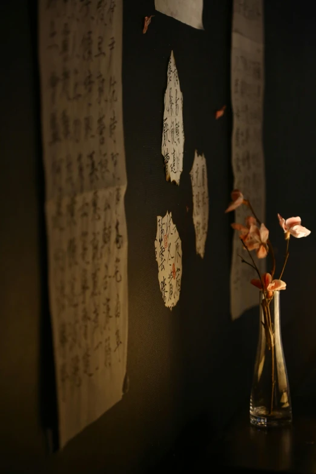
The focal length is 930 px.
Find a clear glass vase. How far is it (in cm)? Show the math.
Pixel: (270, 370)
Edges: (266, 292), (270, 425)
Size in pixels = √((270 - 266)² + (425 - 292)²) = 133 px
Actual size ≈ 20.1 cm
Depth = focal length · actual size / size in pixels = 930 · 20.1 / 133 = 140.5 cm
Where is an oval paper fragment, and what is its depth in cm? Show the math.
Pixel: (173, 126)
Edges: (172, 51), (173, 180)
Size in pixels = √((173 - 172)² + (180 - 51)²) = 129 px
Actual size ≈ 18.5 cm
Depth = focal length · actual size / size in pixels = 930 · 18.5 / 129 = 133.4 cm
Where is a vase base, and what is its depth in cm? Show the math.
Pixel: (270, 419)
Edges: (250, 418), (291, 419)
Size in pixels = √((291 - 250)² + (419 - 418)²) = 41 px
Actual size ≈ 6.2 cm
Depth = focal length · actual size / size in pixels = 930 · 6.2 / 41 = 140.6 cm
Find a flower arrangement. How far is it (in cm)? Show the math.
Pixel: (265, 280)
Edges: (238, 189), (272, 414)
Size in pixels = √((272 - 238)² + (414 - 189)²) = 228 px
Actual size ≈ 34.2 cm
Depth = focal length · actual size / size in pixels = 930 · 34.2 / 228 = 139.5 cm
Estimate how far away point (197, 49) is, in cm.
141.4
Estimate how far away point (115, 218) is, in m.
1.177
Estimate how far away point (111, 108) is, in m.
1.163
